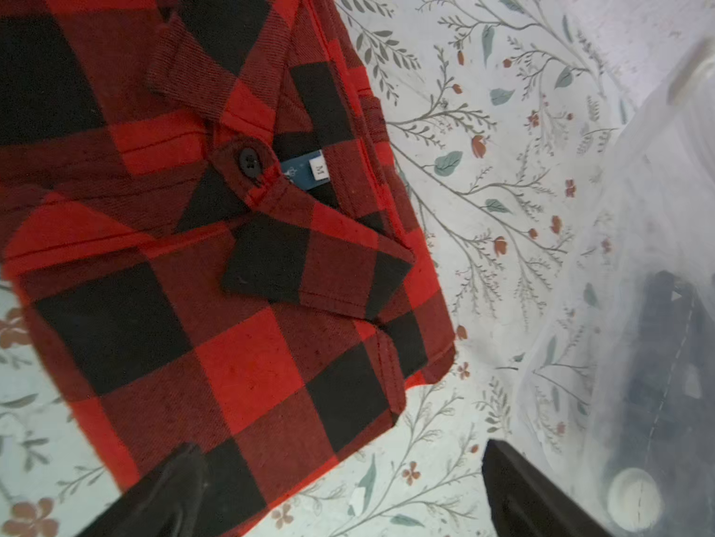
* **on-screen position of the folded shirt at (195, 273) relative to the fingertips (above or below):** above
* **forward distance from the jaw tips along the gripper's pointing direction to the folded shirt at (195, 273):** 62 millimetres
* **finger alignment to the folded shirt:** 68 millimetres left, 28 millimetres up
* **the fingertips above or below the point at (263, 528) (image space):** above
